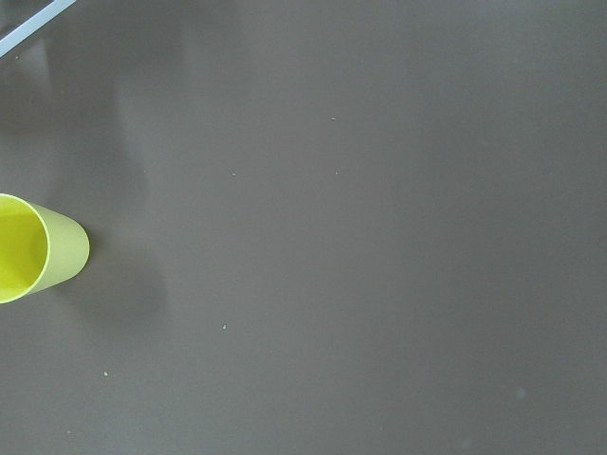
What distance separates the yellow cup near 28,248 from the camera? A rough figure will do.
14 in
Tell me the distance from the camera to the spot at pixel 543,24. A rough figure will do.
15 in
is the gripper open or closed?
can't tell, no gripper in view
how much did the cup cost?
can't tell from a photo
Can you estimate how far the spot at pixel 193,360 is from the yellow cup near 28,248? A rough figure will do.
6 in
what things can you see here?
a yellow cup, a dark grey surface and a pale strip in the corner
